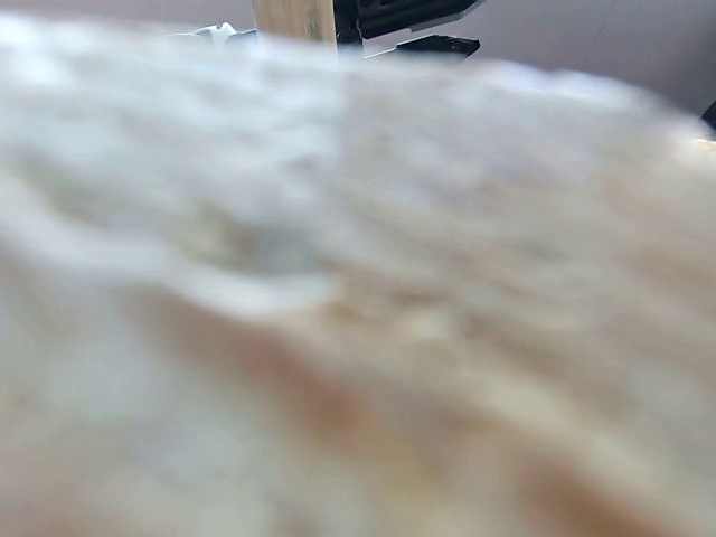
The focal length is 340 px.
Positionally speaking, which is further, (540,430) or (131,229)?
(131,229)

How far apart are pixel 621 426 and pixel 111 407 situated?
0.116 m

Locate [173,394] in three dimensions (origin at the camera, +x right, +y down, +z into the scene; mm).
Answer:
(-37, 23, 73)

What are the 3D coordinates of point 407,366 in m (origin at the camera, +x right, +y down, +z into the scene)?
(0.015, 0.019, 0.084)

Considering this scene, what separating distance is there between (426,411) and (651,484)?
0.051 meters

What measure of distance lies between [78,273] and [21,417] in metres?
0.042

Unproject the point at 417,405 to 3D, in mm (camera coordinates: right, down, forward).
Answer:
(16, 27, 77)

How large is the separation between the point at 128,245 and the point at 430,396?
0.101 m

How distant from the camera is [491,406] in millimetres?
80

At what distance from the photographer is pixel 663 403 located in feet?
0.298

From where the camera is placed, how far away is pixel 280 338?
85mm

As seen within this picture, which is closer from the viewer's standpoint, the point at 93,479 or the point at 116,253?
the point at 93,479

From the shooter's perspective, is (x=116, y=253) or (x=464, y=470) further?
(x=116, y=253)

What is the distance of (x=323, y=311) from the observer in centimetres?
9.3

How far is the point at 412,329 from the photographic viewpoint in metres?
0.094

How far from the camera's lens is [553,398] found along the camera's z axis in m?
0.084

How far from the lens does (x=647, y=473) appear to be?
7.5 cm

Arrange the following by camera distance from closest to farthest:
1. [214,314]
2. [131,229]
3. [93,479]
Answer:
[93,479] → [214,314] → [131,229]

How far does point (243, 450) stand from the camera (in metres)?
0.067

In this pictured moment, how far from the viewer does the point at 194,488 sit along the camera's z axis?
0.062m

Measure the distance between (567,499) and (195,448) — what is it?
7.4 centimetres

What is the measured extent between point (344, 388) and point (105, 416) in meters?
0.049

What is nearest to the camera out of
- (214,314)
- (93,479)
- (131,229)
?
(93,479)
